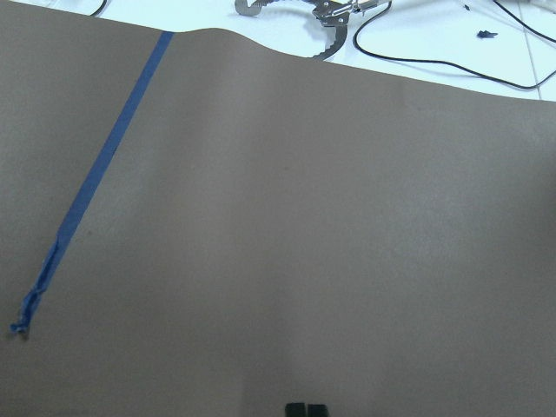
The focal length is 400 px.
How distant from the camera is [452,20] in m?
0.570

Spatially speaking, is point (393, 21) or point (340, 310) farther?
point (393, 21)

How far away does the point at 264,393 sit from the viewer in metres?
0.208

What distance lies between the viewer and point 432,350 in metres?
0.227

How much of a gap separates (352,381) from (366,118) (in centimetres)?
19.2

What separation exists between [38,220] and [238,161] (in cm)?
13.0

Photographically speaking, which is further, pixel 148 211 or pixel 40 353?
pixel 148 211

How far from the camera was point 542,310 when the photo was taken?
24.5 centimetres

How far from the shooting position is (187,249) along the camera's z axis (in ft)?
0.804

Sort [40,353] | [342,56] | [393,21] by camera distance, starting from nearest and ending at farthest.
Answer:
[40,353] → [342,56] → [393,21]

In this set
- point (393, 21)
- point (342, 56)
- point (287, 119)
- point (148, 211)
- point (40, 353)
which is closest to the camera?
point (40, 353)

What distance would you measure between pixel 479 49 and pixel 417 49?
8.8 centimetres

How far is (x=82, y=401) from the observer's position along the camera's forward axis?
199 mm

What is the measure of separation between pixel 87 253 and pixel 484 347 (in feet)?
0.776

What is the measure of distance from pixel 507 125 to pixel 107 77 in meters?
0.317

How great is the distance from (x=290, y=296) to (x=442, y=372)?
0.093 metres

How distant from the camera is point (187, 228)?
25.2cm

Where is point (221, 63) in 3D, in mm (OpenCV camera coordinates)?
(-46, -119, 328)

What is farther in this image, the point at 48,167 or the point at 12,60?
the point at 12,60

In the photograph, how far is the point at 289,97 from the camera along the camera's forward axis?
31.7 cm

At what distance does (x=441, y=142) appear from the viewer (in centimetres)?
30.7

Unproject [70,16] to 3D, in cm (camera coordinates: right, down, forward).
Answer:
(-17.7, -16.6, 34.3)

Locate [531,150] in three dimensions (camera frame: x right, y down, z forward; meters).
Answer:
(0.195, -0.047, 0.311)
